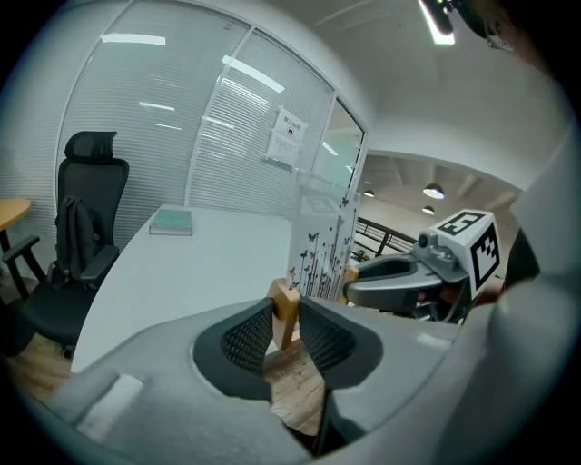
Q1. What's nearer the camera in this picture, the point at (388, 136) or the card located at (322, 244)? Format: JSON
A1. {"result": "card located at (322, 244)"}

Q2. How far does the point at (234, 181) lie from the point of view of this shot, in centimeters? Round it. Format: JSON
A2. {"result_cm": 98}

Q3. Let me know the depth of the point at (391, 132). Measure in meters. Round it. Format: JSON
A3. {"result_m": 1.53}

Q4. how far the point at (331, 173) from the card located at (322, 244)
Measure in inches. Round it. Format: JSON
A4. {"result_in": 69}

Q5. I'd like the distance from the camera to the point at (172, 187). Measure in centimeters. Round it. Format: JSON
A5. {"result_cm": 73}

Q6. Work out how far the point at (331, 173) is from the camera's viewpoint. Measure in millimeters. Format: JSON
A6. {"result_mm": 1628}

